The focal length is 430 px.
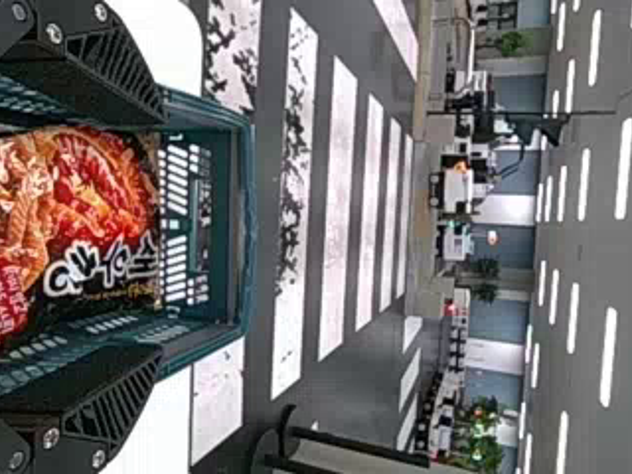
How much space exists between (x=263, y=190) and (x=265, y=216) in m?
0.14

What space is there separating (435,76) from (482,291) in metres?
8.58

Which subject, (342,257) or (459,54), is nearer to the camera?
(342,257)

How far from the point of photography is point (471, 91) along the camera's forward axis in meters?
8.12

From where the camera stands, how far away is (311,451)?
3.07 metres

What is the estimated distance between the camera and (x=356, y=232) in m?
3.88

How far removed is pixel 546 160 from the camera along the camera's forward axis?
1214.5cm

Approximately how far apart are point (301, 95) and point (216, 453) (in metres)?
2.01

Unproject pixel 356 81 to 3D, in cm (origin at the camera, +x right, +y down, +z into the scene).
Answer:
(33.9, -130.1, 357.5)

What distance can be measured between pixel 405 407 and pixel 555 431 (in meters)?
3.05

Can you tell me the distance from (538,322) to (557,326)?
10.321 feet

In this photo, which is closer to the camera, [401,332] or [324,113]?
[324,113]

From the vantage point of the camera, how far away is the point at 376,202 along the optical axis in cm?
445.8

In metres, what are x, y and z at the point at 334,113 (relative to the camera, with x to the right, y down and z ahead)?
(0.138, -0.908, 3.143)

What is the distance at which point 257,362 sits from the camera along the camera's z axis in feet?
7.65

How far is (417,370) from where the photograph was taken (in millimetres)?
8225

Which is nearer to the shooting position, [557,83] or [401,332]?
[401,332]

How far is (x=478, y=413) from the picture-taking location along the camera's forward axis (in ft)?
32.02

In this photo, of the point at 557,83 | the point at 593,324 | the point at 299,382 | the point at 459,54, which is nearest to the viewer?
the point at 299,382

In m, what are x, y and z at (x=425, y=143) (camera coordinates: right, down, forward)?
(1.726, -1.481, 6.723)

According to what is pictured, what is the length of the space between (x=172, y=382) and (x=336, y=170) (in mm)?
2848

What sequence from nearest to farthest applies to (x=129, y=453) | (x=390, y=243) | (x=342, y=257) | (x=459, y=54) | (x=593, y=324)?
1. (x=129, y=453)
2. (x=342, y=257)
3. (x=390, y=243)
4. (x=593, y=324)
5. (x=459, y=54)

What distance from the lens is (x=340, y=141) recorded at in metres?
3.30
